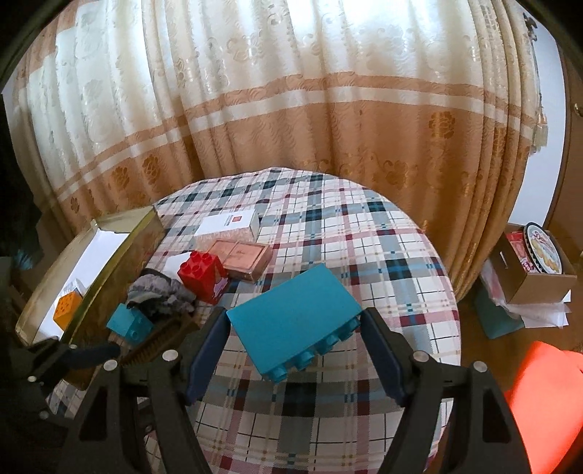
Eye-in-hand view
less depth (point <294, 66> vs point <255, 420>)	Point <255, 420>
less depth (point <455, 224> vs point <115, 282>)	Point <115, 282>
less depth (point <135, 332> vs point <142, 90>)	Point <135, 332>
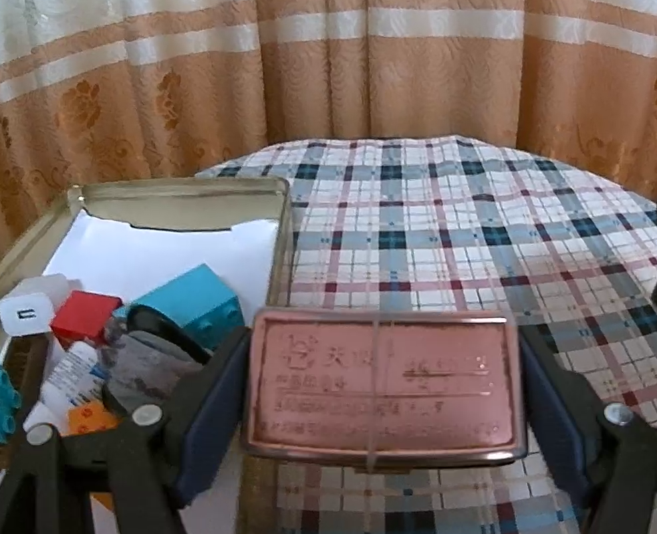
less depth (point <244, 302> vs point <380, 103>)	Point <244, 302>
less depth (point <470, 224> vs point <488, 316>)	Point <488, 316>
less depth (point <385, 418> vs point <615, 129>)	Point <385, 418>
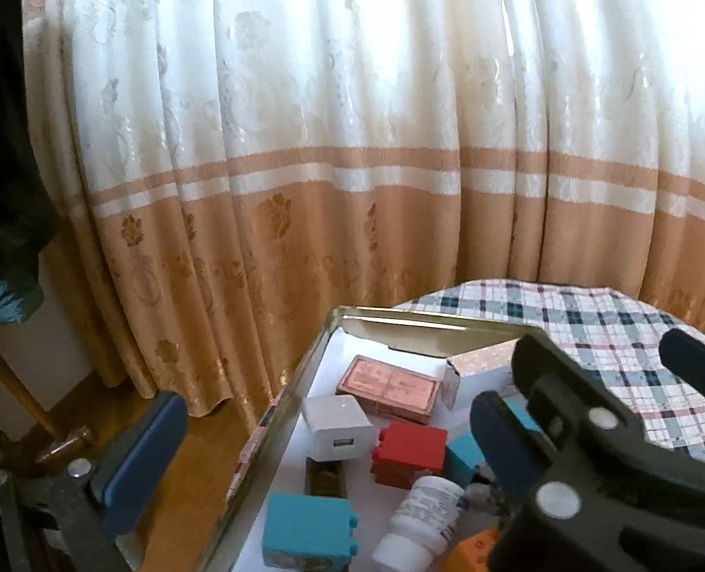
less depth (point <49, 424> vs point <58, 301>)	Point <49, 424>
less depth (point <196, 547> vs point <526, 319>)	Point <526, 319>
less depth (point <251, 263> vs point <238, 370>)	Point <251, 263>
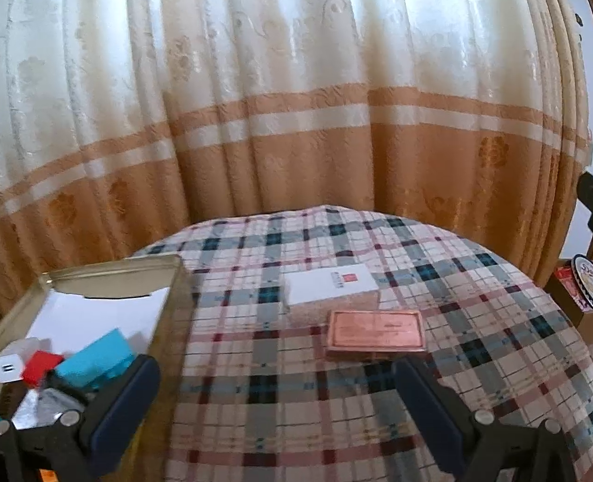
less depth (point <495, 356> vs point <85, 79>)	Point <495, 356>
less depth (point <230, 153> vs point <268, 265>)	Point <268, 265>
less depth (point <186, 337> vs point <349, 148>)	Point <186, 337>
